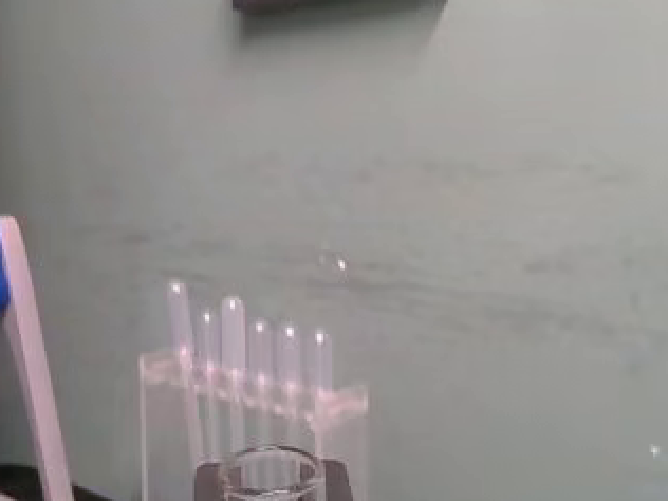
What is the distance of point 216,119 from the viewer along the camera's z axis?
1.015m

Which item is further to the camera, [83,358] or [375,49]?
[83,358]

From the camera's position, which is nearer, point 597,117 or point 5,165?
point 597,117

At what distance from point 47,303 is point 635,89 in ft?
2.977

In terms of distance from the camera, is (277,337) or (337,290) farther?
(337,290)

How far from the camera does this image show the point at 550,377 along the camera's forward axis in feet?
2.658

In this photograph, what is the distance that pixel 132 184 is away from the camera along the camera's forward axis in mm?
1119

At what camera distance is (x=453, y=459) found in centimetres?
88.0

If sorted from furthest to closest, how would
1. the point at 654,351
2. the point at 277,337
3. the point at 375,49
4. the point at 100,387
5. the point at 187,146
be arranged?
the point at 100,387
the point at 187,146
the point at 375,49
the point at 654,351
the point at 277,337

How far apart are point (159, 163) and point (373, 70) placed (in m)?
0.349

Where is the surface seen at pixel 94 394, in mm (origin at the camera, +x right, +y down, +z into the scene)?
(-358, 214, 1220)

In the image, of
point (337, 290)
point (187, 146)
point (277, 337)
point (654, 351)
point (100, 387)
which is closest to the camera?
point (277, 337)

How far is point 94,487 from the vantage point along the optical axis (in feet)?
4.091

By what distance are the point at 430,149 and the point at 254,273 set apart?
280 millimetres

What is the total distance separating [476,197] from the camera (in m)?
0.828

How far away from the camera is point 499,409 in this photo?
0.843 m

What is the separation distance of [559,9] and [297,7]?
0.296m

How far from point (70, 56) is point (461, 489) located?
785 millimetres

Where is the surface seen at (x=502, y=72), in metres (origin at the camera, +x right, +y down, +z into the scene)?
(0.155, -0.168, 0.798)

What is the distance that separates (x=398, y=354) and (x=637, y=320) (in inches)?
9.68

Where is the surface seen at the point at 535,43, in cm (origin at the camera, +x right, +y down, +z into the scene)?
(18.1, -19.0, 77.5)

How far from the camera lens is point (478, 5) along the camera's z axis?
31.52 inches

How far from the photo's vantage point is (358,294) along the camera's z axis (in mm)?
923
